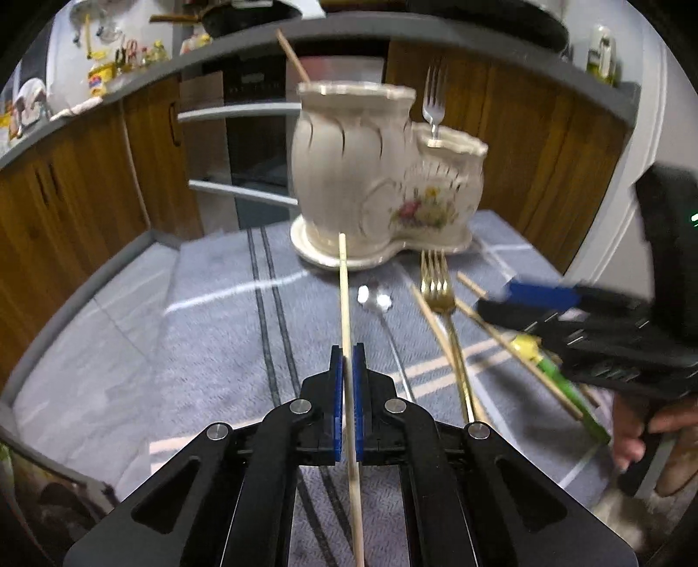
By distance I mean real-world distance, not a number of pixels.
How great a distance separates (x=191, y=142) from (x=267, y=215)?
0.343m

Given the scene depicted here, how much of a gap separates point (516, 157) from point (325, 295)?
1.284 ft

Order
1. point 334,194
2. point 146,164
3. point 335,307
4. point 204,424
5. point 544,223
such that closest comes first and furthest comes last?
point 204,424, point 334,194, point 335,307, point 544,223, point 146,164

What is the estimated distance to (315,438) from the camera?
0.067m

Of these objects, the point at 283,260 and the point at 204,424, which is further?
the point at 283,260

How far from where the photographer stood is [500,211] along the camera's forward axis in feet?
1.359

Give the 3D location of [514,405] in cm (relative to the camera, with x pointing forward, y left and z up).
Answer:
(14.8, -11.5, -8.2)

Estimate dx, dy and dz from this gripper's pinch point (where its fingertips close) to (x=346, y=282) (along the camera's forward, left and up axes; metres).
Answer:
(0.026, 0.002, 0.038)

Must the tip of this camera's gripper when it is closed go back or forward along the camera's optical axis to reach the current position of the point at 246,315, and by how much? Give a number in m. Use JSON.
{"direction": "forward", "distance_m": 0.061}

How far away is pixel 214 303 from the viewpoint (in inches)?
7.70

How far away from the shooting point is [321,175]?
163 mm

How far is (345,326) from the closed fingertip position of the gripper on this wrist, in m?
0.017

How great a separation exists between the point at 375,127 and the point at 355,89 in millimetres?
28

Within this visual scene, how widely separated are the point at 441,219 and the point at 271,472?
0.213 metres

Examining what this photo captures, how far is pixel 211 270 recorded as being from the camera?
0.729 ft

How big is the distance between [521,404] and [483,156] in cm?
19.4

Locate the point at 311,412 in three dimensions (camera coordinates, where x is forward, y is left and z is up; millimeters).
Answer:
(74, 11, -37)

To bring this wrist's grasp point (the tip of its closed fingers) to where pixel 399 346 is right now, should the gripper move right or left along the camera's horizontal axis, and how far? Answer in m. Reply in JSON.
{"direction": "right", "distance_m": 0.036}

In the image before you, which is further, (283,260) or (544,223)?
(544,223)

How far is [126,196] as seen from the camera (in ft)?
2.638

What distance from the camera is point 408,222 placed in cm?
21.6

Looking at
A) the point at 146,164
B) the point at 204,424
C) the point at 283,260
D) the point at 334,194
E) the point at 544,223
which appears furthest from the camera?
the point at 146,164

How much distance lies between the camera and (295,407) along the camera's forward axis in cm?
7.5

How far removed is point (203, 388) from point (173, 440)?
0.135 feet

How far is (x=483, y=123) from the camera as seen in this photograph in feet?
1.095

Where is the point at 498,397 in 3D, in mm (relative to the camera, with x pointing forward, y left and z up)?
(154, -103, -76)

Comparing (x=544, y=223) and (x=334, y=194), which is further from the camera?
(x=544, y=223)
